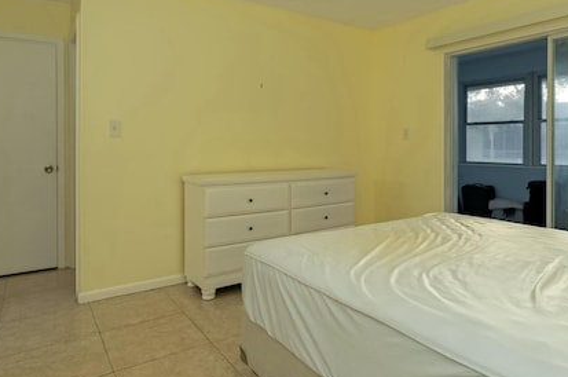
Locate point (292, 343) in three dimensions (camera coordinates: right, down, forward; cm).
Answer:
(4, 53, 146)

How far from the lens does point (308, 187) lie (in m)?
3.38

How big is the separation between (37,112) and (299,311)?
10.7ft

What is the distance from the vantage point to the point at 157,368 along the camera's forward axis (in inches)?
84.2

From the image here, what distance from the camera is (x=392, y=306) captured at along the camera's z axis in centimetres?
112

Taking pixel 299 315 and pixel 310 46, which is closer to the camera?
pixel 299 315

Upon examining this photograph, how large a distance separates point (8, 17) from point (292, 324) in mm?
3577

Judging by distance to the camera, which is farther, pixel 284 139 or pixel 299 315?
pixel 284 139

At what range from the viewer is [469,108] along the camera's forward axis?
578cm

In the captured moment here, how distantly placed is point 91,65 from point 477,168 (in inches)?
202

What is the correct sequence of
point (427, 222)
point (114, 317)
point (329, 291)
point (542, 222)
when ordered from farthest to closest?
1. point (542, 222)
2. point (114, 317)
3. point (427, 222)
4. point (329, 291)

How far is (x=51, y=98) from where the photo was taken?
364 centimetres

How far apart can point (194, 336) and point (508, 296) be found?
1.83m

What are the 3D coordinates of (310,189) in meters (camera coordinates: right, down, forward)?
(0.23, 0.00, 3.39)

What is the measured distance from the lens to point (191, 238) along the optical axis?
3168mm

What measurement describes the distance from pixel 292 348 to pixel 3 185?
321cm

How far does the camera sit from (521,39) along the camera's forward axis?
3011 millimetres

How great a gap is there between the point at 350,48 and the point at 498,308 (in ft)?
12.0

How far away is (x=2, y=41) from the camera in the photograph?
3.42 m

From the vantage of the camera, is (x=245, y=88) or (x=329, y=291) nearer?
(x=329, y=291)

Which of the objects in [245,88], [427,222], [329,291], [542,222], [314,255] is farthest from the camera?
[542,222]

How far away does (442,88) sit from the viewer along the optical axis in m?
3.62

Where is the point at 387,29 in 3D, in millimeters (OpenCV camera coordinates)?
(1130, -1732, 4175)
